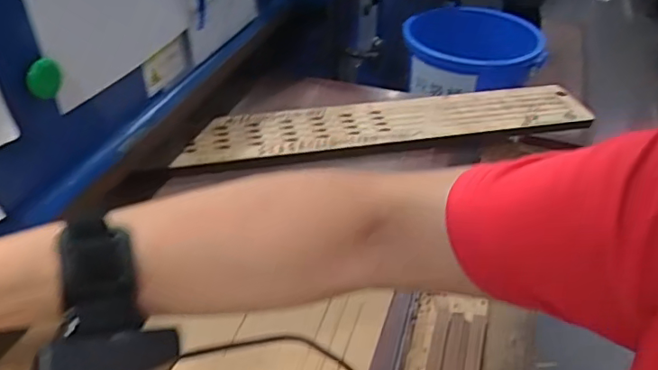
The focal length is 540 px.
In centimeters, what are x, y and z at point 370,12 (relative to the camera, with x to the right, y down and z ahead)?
(10.1, -41.4, 130.4)

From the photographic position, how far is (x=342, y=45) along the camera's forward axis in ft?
4.19

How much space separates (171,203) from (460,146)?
66.1 centimetres

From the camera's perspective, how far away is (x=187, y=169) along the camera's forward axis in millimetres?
788

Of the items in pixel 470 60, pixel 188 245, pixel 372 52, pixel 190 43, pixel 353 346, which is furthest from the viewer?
pixel 470 60

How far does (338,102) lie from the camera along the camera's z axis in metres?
0.95

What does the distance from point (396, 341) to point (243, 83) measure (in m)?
0.66

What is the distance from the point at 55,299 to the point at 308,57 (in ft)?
3.37

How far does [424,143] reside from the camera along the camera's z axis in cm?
86.6

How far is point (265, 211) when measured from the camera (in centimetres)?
31.0

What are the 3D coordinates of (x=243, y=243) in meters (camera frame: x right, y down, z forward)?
(-0.048, 0.033, 0.308)

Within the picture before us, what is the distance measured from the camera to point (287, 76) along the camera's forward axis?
1.22m

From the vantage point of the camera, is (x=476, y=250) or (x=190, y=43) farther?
(x=190, y=43)

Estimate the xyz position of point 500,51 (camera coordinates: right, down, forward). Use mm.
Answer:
(674, -522, 2134)

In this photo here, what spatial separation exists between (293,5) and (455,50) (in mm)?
1227

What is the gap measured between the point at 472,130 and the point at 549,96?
0.20 m

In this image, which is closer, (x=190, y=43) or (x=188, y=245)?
(x=188, y=245)

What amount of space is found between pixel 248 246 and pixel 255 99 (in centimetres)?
82.0

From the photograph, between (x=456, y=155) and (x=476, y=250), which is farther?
(x=456, y=155)

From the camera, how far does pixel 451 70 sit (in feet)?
6.92

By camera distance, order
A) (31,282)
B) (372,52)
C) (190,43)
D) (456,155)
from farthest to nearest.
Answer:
(372,52) → (456,155) → (190,43) → (31,282)

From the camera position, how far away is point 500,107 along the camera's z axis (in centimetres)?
94.1

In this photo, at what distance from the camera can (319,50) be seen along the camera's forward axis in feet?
4.09
